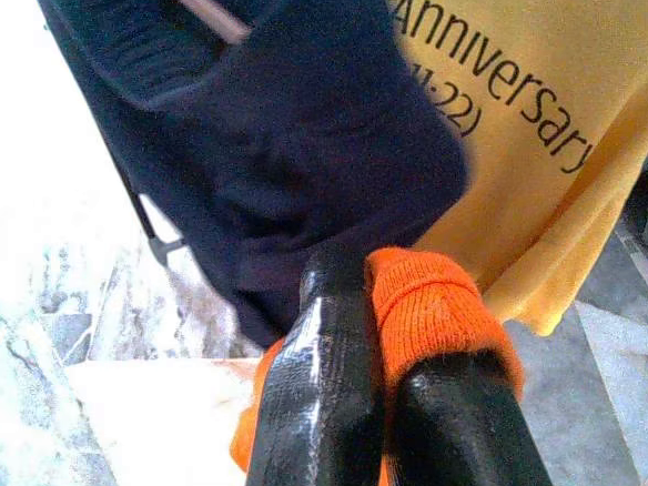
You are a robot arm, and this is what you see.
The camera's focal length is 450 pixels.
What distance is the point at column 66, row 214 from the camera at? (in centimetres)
96.5
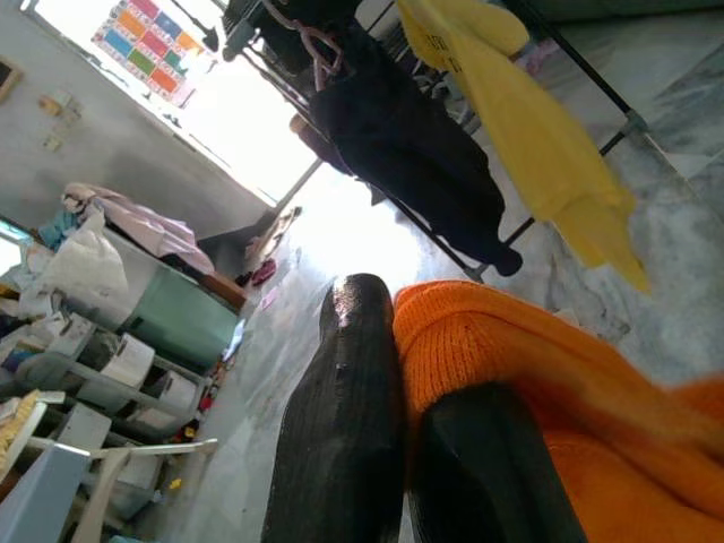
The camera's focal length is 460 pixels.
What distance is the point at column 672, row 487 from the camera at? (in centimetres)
9.0
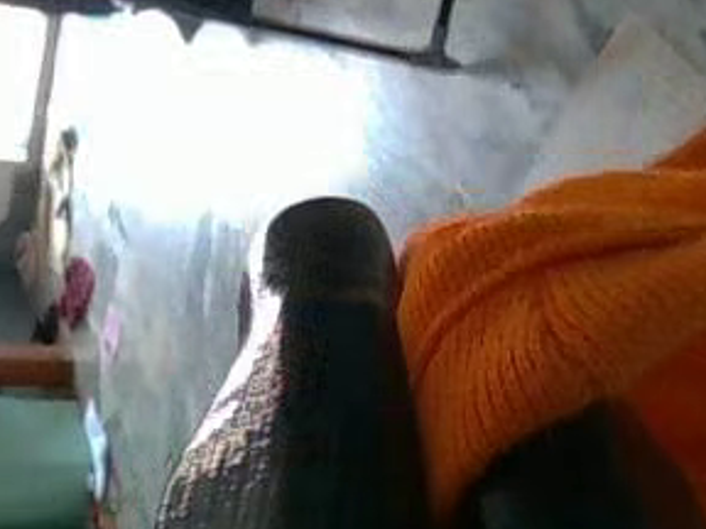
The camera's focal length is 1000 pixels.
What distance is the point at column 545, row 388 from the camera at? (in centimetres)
6.3
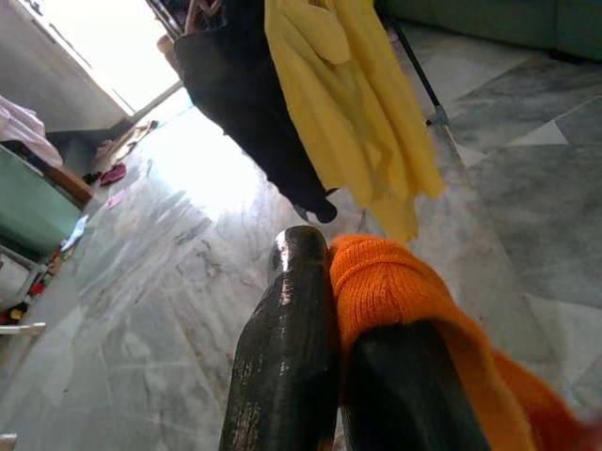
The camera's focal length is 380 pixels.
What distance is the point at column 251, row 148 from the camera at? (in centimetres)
57.4
